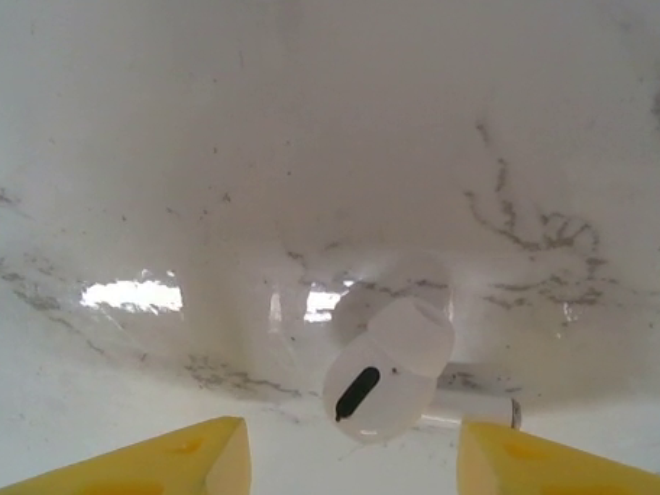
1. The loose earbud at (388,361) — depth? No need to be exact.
around 0.09 m
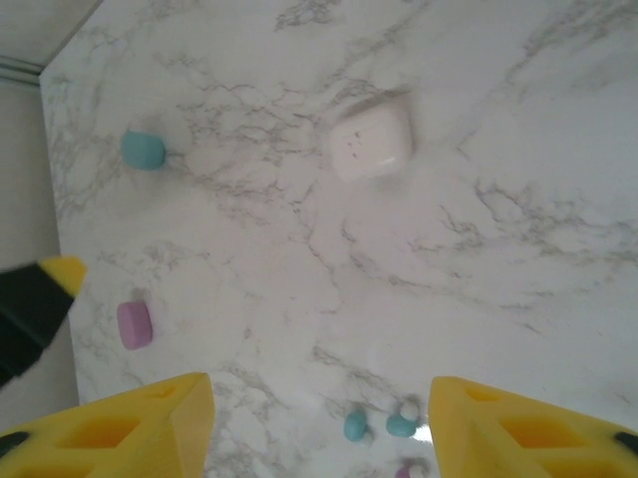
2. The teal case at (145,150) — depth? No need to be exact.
around 0.42 m
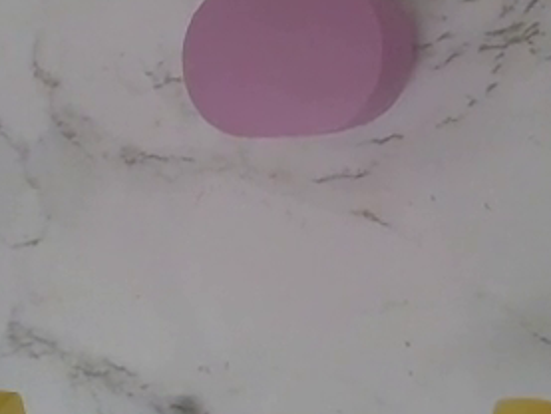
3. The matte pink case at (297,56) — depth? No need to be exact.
around 0.19 m
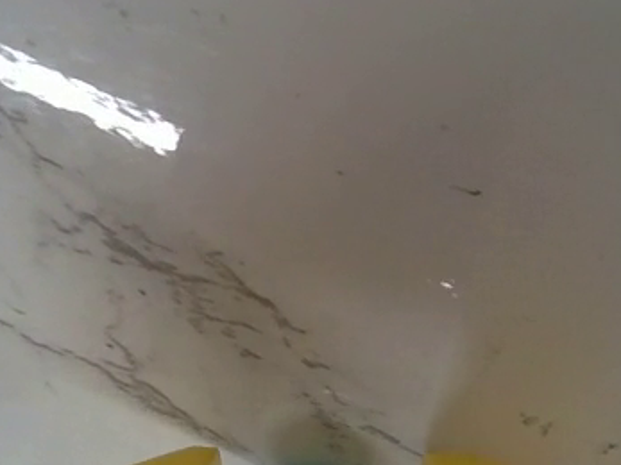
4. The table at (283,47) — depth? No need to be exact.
around 0.07 m
